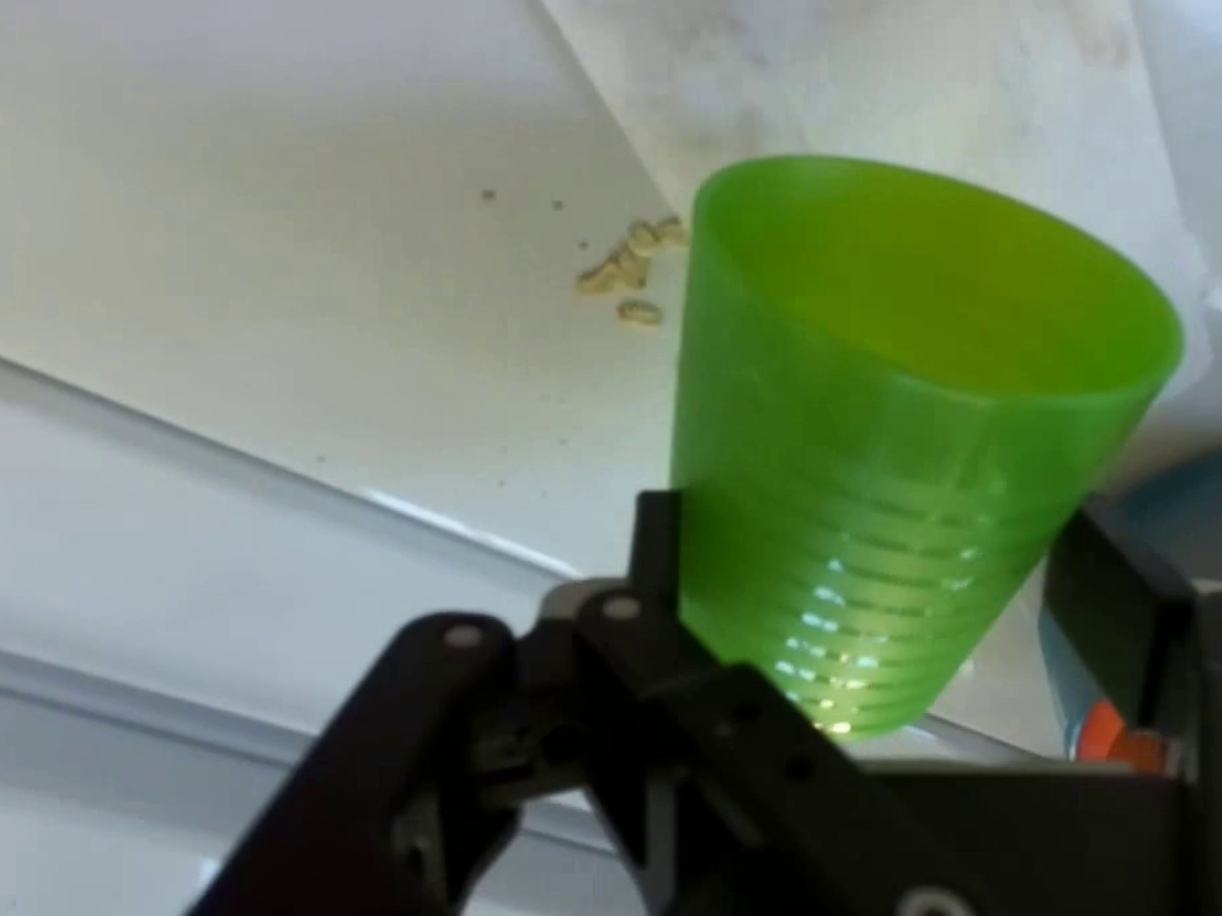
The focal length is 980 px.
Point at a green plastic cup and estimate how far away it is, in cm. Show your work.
Position in the image: (866, 517)
Edges: (687, 292), (1047, 544)
Size in pixels = √((1047 − 687)² + (544 − 292)²) = 439 px
True size ≈ 6.3 cm
Distance from the camera = focal length × true size / size in pixels = 980 × 6.3 / 439 = 14.1 cm
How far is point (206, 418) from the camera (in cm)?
23.0
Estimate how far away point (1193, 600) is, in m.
0.13
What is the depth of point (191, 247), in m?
0.20
